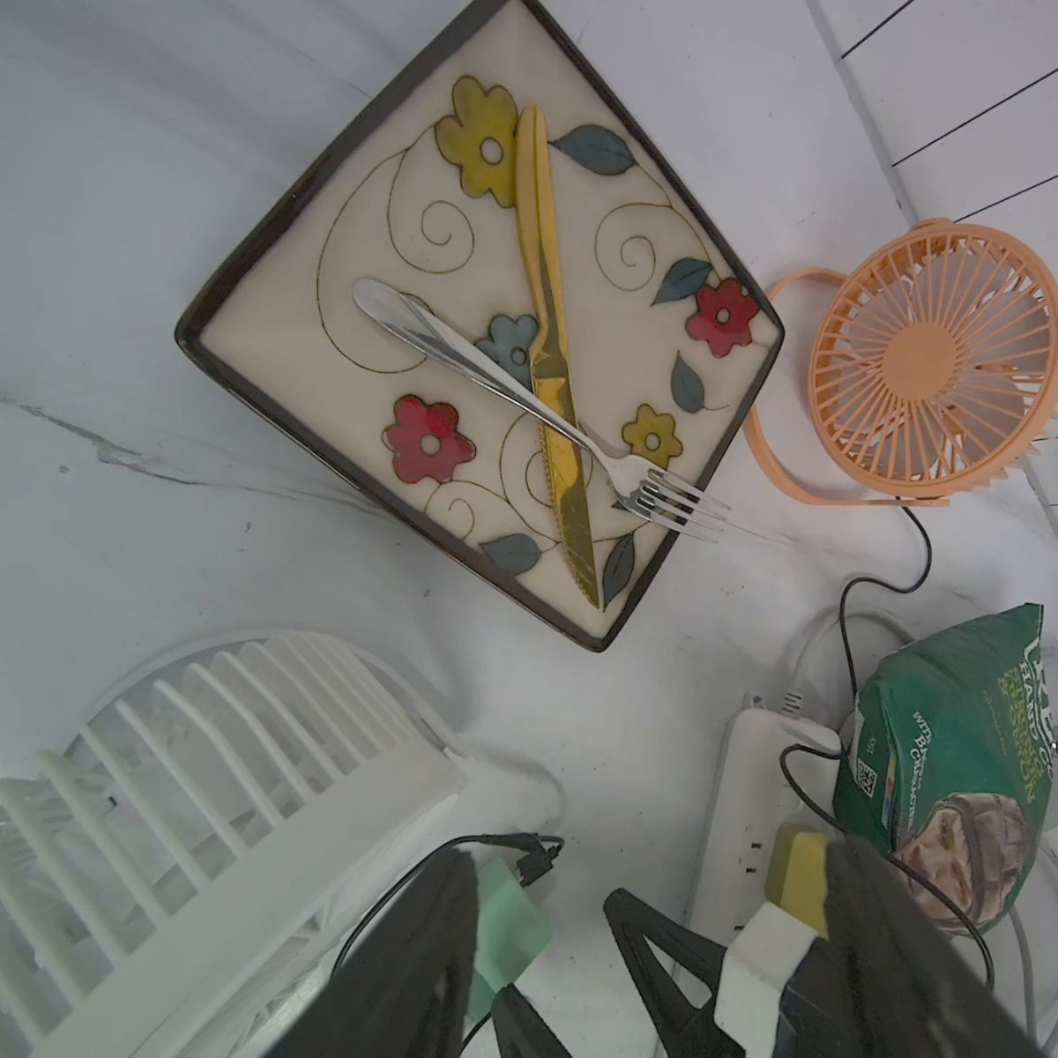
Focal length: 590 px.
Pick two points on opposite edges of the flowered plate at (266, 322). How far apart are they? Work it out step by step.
Physical size ≈ 22.3 cm
Edge pixels: (325, 152), (722, 456)
Size in pixels = sqrt((722 - 325)^2 + (456 - 152)^2) = 500 px
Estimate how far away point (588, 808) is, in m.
0.32
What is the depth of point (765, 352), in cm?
34.3
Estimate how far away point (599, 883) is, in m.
0.32
